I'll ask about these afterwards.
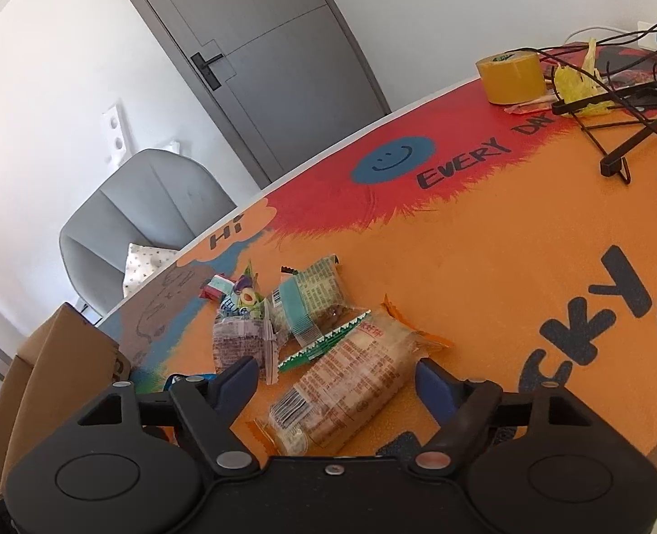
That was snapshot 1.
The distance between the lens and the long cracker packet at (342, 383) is 0.148 m.
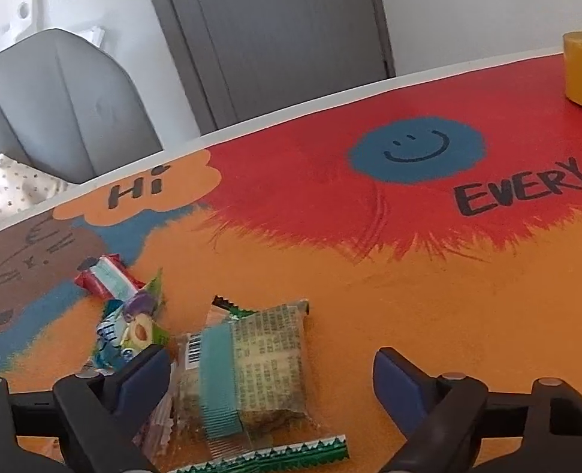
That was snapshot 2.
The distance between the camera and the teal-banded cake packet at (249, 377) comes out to 0.152 m.
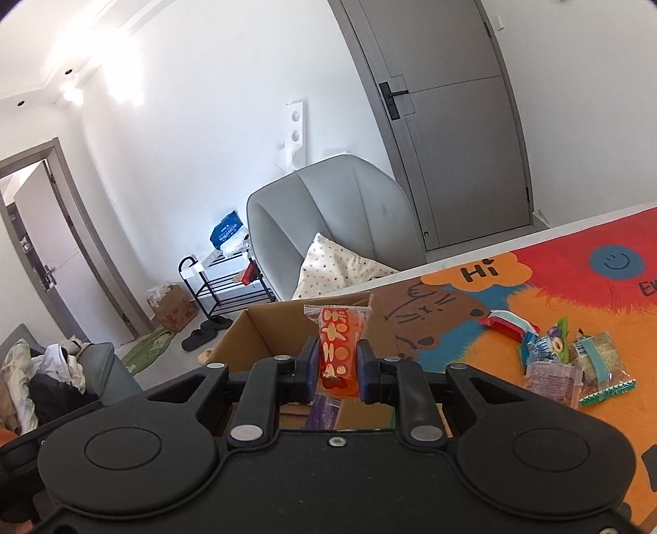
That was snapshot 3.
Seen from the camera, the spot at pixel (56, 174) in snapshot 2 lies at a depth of 0.753 m.
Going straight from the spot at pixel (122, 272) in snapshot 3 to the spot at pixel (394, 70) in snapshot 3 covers 2.576 m.
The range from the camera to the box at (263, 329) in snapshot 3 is 0.338 m.
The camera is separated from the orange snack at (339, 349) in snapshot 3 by 0.130 m.
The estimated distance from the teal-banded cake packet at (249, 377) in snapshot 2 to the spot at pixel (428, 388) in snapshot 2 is 0.072 m.
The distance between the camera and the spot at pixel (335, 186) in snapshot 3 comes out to 0.869 m.
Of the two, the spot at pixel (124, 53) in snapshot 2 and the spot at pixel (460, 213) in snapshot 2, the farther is the spot at pixel (124, 53) in snapshot 2.
